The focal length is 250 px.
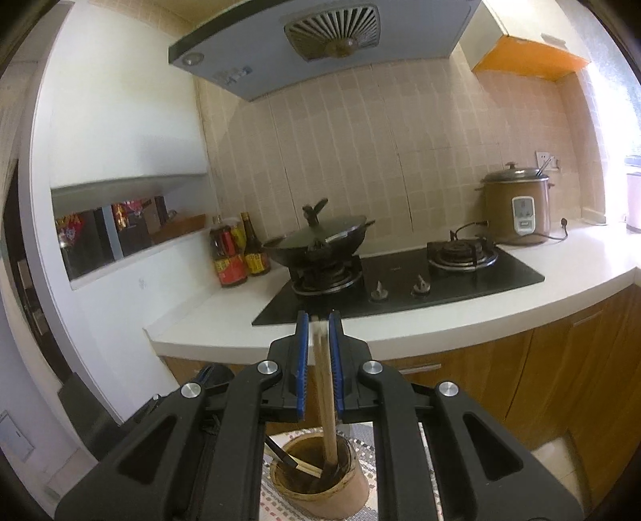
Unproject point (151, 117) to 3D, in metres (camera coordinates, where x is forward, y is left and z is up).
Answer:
(0.659, 0.639, 0.546)

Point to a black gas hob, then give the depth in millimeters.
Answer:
(400, 288), 584 millimeters

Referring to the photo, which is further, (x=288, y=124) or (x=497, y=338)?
(x=288, y=124)

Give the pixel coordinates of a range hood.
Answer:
(320, 40)

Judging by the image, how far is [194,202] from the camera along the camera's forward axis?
1062 mm

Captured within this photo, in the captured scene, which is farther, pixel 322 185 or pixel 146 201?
pixel 146 201

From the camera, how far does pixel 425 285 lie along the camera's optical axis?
518 millimetres

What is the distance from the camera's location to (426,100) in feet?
2.47

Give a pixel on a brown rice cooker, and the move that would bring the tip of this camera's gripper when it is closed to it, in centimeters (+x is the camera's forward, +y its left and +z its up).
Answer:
(516, 208), offset (44.7, -61.8, 20.2)

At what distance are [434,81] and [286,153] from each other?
2.293 feet

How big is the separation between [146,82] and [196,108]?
13.22 inches

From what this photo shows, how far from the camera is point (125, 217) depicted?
78.60 inches

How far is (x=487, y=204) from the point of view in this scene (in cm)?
72.6

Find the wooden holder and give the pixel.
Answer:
[320,481]

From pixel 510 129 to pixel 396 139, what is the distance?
0.54 metres

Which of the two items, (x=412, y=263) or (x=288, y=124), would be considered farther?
(x=288, y=124)

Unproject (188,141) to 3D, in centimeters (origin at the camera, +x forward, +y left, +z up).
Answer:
(88.0, 57.0, 52.1)

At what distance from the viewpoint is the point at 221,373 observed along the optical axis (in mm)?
214

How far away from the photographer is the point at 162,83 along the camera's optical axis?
2.249ft

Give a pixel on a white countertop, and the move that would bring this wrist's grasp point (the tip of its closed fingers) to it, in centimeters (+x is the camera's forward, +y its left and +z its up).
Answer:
[440,325], offset (27.6, -22.4, -8.2)

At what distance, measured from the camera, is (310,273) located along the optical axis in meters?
0.76

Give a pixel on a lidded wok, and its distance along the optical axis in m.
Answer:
[320,240], 0.580 m

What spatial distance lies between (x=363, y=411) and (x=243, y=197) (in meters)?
1.08
